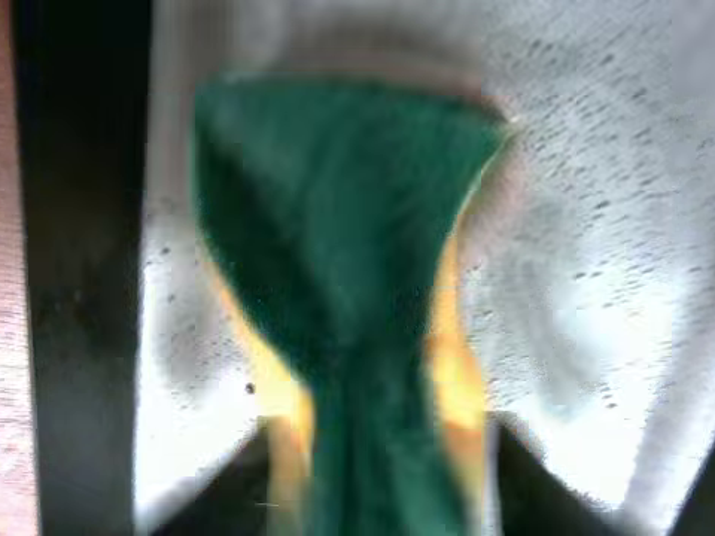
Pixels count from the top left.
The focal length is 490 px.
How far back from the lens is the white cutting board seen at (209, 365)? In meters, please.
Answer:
I can't tell, because I don't see any white cutting board.
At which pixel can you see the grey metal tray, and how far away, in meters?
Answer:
(624, 268), 0.131 m
